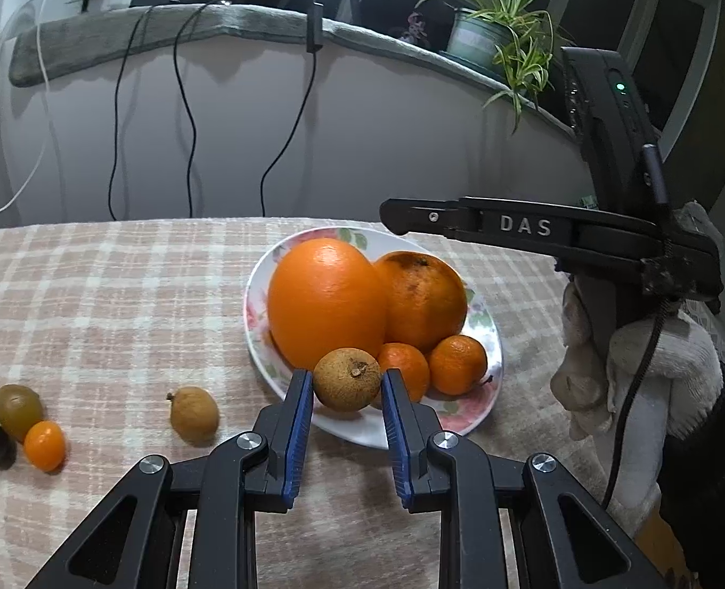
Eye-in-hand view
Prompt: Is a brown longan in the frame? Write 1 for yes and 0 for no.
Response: 1

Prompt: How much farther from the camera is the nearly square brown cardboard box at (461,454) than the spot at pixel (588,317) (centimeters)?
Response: The camera can't see the nearly square brown cardboard box from here.

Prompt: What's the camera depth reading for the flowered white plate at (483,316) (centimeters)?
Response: It's 24.1 centimetres away.

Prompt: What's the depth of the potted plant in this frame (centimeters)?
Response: Around 39.9 centimetres.

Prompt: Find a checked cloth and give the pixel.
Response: (87,313)

